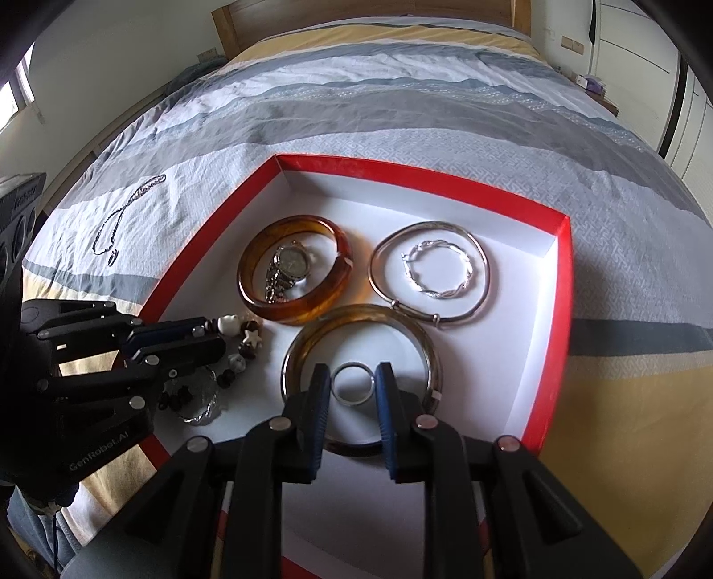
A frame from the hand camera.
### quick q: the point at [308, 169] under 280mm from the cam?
yes

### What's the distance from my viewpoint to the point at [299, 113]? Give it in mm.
293mm

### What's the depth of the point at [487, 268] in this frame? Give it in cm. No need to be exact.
14cm

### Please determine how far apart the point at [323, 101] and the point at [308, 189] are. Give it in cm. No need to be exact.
22cm

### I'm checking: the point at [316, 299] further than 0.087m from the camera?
yes

